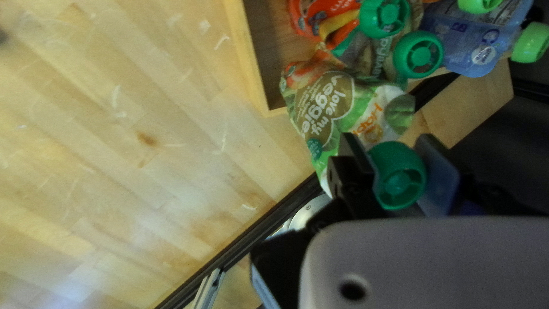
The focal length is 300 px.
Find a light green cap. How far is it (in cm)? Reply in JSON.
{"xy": [529, 43], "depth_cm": 24.7}
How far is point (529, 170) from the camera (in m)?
0.593
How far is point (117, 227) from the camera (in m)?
0.374
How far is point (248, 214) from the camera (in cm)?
43.2
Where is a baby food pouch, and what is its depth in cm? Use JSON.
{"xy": [326, 108], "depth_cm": 20.0}
